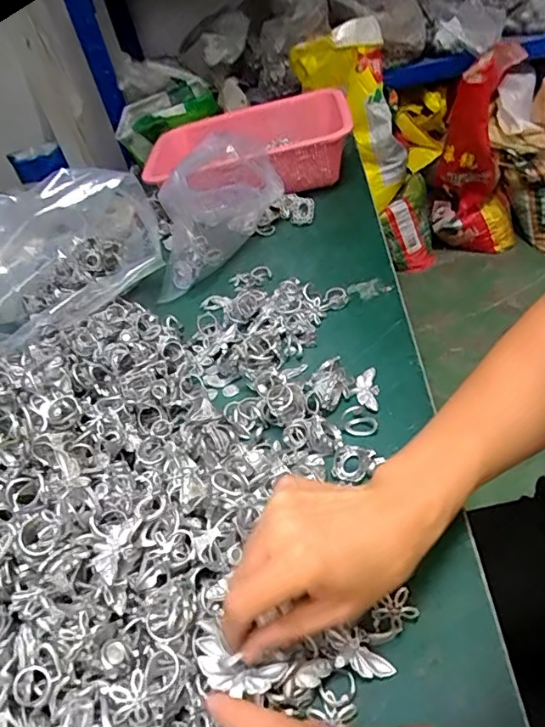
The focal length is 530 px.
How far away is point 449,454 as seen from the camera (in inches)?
12.26

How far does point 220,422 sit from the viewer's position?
0.46 metres

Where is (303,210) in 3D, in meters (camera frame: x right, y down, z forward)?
(0.042, -0.207, 0.718)

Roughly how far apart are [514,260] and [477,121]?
483mm

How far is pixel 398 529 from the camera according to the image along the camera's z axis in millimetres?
280

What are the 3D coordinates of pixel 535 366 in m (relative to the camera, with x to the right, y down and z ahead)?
(0.171, 0.002, 0.346)

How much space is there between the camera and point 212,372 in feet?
1.72

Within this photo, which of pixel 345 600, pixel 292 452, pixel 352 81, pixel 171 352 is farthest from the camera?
pixel 352 81

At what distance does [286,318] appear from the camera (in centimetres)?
55.0

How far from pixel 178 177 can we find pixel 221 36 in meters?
1.46

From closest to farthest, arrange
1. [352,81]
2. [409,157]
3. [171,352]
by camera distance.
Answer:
1. [171,352]
2. [352,81]
3. [409,157]

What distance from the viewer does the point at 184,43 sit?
6.123ft

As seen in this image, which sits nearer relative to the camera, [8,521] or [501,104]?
[8,521]

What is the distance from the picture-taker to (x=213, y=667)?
289 millimetres

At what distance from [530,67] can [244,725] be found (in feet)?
6.86

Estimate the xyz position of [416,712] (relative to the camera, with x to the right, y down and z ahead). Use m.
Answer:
(0.076, 0.184, 0.281)

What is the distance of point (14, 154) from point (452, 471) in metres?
2.04

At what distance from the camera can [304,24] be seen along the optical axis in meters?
1.65

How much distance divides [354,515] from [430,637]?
0.315 ft

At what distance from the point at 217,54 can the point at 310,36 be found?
33.7 cm

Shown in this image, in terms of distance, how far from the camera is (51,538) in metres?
0.34

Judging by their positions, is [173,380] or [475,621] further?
[173,380]

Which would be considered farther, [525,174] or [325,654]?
[525,174]
